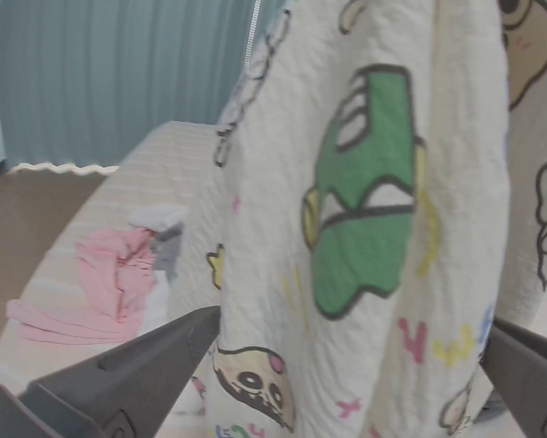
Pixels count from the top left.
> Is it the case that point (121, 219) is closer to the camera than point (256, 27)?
yes
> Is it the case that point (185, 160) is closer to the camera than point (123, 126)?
yes
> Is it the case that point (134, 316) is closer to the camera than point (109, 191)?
yes
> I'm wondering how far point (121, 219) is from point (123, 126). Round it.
I get 122 centimetres.
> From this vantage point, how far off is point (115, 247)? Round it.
Maybe 33 centimetres.
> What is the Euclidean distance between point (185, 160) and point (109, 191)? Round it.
roughly 26 centimetres
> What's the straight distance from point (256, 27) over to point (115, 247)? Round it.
Straight line: 133 centimetres.
